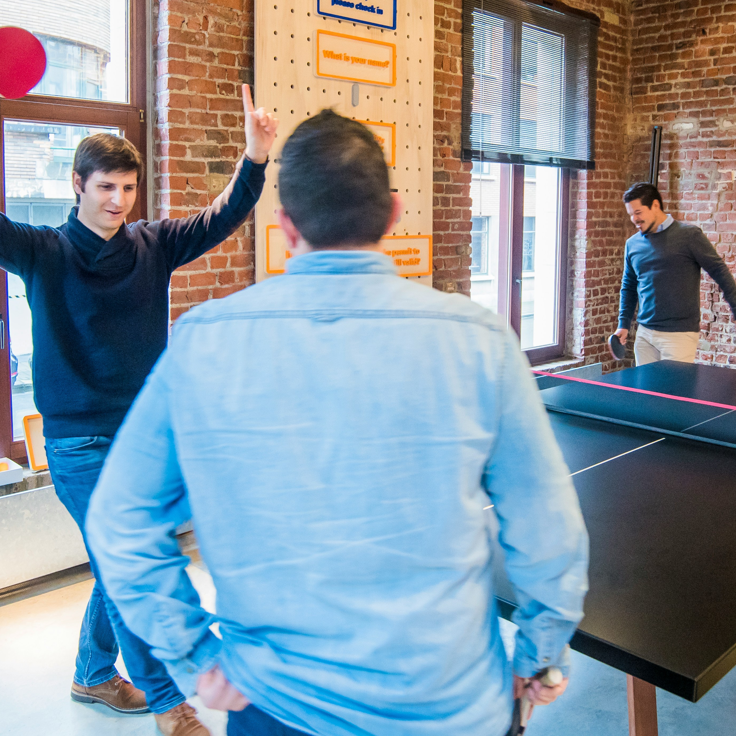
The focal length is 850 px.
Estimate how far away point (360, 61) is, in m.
4.035
